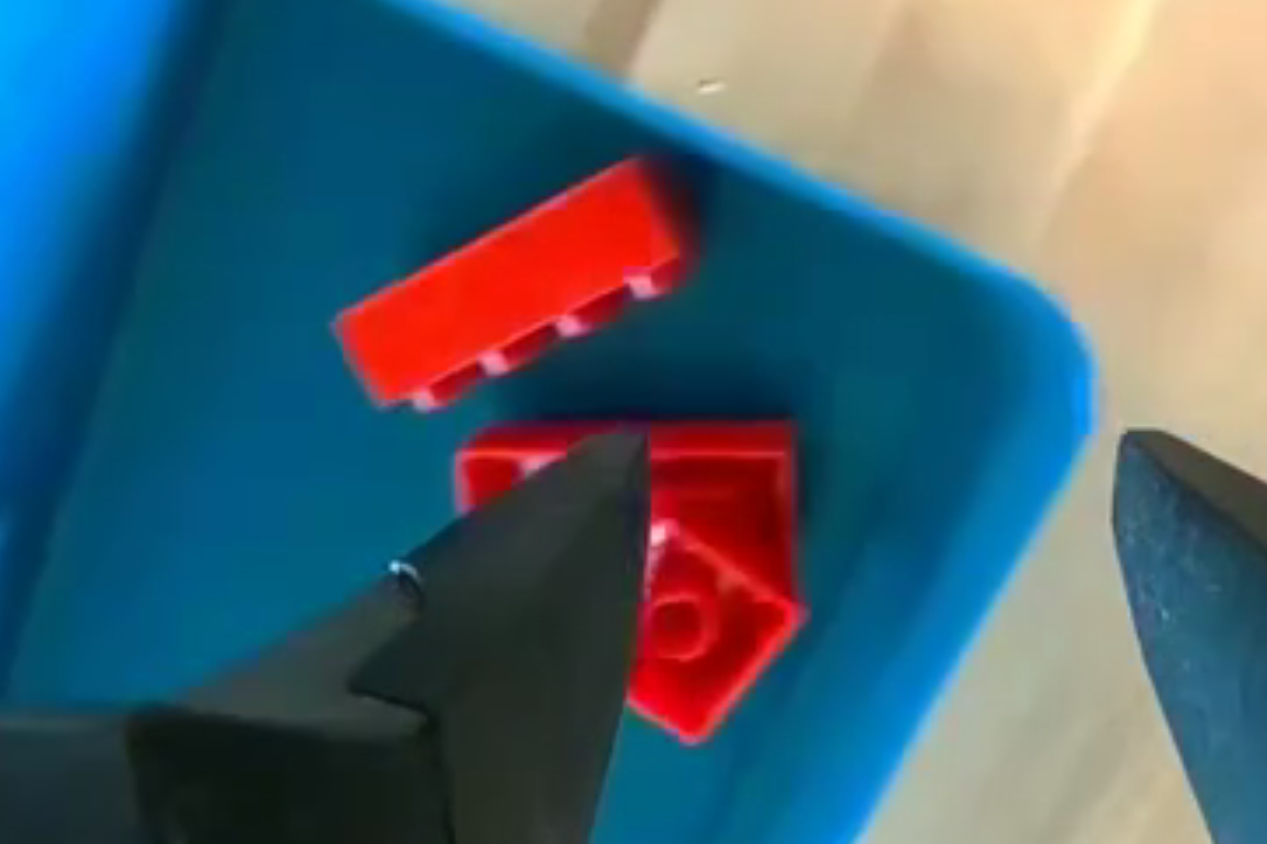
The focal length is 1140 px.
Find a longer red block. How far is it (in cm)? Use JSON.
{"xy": [512, 288], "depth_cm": 20.4}
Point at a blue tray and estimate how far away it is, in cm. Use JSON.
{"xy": [57, 250], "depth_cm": 22.2}
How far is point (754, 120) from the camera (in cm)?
22.8
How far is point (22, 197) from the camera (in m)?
0.206
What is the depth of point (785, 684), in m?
0.249
